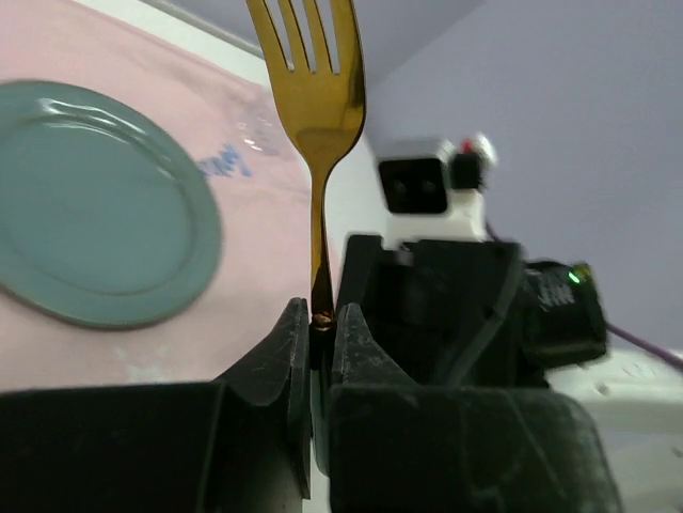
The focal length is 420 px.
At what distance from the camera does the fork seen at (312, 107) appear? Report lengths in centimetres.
~11.6 centimetres
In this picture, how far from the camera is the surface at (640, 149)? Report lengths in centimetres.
~66.9 centimetres
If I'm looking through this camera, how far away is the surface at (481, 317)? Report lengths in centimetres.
~19.2 centimetres
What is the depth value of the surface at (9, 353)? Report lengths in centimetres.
~26.4 centimetres
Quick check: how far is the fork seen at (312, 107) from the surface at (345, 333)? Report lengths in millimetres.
~63 millimetres
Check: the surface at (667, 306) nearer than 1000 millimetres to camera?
Yep
